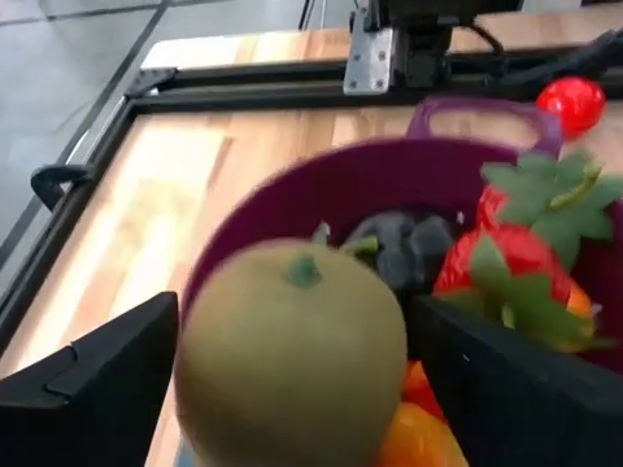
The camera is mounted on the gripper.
Suppose the brown-green oval fruit seen at (291,344) is centered in the frame; which way should the camera turn to center the dark round fruit seen at (403,247) instead, left or right? Answer: right
With a gradient filter shading the lower part of the frame, which of the dark round fruit seen at (403,247) or the brown-green oval fruit seen at (291,344) receives heavier shading? Answer: the brown-green oval fruit
Going to the brown-green oval fruit seen at (291,344) after the dark round fruit seen at (403,247), would the gripper head right or left? Answer: left
If you crop this photo from the top edge downward, is the dark round fruit seen at (403,247) the last of the two to be cut away, compared with the brown-green oval fruit seen at (291,344)? Answer: no
If the two were slid sideways, each keeping its distance from the camera, until they overlapped in the picture, which of the brown-green oval fruit seen at (291,344) or the dark round fruit seen at (403,247) would be on top? Answer: the brown-green oval fruit
If this photo were converted to a disparity image with closer points shown lighter, which would be lighter, the brown-green oval fruit seen at (291,344) or the dark round fruit seen at (403,247)? Answer: the brown-green oval fruit
